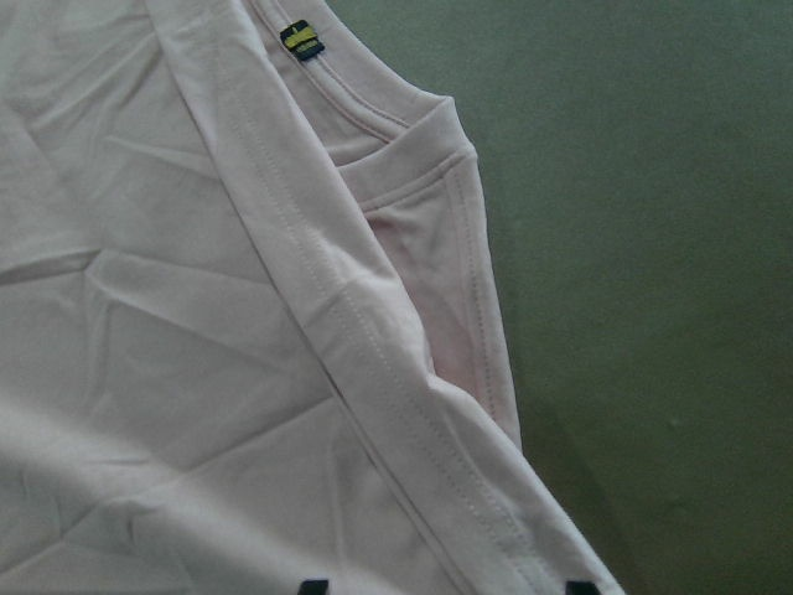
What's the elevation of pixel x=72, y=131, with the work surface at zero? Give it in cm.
0.0 cm.
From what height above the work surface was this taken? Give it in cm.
18.7 cm.
